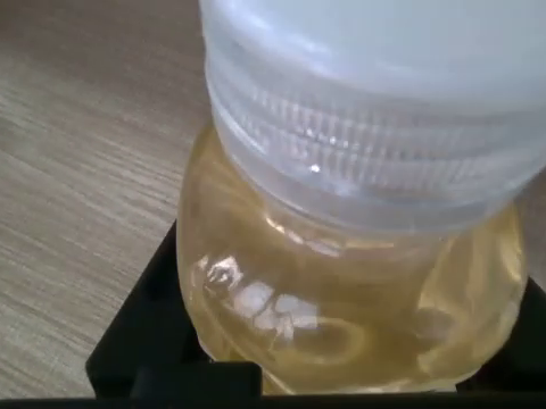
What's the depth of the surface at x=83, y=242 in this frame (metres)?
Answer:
Estimated at 0.203 metres.
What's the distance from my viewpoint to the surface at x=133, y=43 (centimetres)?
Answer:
Looks like 25.7 centimetres.
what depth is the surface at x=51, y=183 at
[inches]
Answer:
8.5 inches from the camera.
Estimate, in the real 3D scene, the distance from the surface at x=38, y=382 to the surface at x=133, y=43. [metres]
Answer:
0.212 metres
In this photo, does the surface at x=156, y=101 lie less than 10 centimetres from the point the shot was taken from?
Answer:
no
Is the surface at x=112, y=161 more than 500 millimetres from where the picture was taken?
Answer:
no
